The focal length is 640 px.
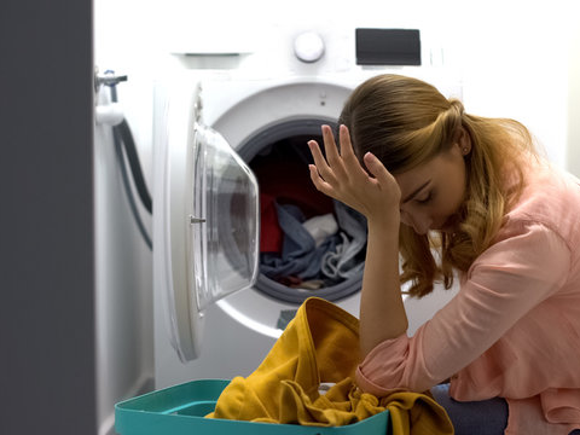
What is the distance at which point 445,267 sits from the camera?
3.01 ft

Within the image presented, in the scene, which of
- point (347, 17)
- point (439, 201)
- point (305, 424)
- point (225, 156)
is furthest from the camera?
point (347, 17)

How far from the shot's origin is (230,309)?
1338 millimetres

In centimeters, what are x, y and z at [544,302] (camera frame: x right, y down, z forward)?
(34, 11, 83)

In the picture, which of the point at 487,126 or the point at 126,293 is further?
the point at 126,293

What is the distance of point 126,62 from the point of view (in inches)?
68.2

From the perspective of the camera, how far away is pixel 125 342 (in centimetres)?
149

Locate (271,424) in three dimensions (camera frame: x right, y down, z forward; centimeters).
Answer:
(-2, 22, 68)

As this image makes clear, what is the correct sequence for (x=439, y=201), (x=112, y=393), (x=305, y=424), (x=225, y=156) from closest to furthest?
(x=305, y=424) < (x=439, y=201) < (x=225, y=156) < (x=112, y=393)

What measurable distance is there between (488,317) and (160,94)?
0.86 metres

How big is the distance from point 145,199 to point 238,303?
0.40 meters

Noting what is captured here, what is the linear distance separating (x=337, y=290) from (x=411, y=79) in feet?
2.08

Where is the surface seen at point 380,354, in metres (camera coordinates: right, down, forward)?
(0.11, 0.17, 0.80)

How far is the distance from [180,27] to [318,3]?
62 centimetres

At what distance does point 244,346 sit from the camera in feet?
4.36

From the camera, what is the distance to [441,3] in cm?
200

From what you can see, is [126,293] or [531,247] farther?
[126,293]

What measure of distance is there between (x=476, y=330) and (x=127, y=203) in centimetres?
102

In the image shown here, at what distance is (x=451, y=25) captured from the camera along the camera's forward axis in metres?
2.01

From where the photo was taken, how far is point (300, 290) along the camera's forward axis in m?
1.37

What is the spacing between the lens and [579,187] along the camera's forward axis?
82 centimetres

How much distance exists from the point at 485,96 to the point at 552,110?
21 cm

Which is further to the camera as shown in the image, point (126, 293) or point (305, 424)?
point (126, 293)
